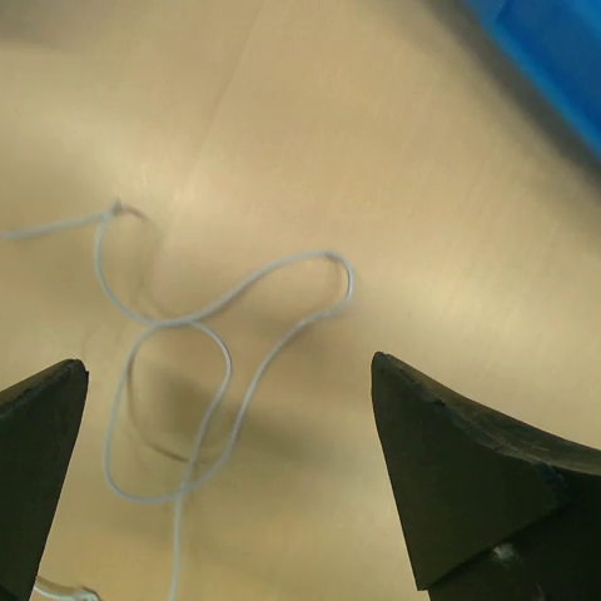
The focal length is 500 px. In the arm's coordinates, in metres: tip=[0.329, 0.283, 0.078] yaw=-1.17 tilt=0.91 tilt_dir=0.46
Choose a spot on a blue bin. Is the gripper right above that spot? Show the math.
Blue bin: pixel (576, 46)
Where the gripper would land: (241, 355)
Gap right in the image ≈ 0.102 m
Gap up in the image ≈ 0.092 m
Image right, in the arm's axes = (cos(yaw), sin(yaw)) = (cos(-1.17), sin(-1.17)) = (0.390, -0.921)
Image up, in the arm's axes = (-sin(yaw), cos(yaw)) = (0.921, 0.390)
Move = gap right · image right + gap up · image up = 0.102 · (0.390, -0.921) + 0.092 · (0.921, 0.390) = (0.125, -0.058) m
Goal = tip + move = (0.329, 0.283) + (0.125, -0.058) = (0.454, 0.225) m
Distance to move = √(0.125² + (-0.058)²) = 0.138 m
Lined up (within 0.02 m)? 0.138 ≥ 0.02, so no
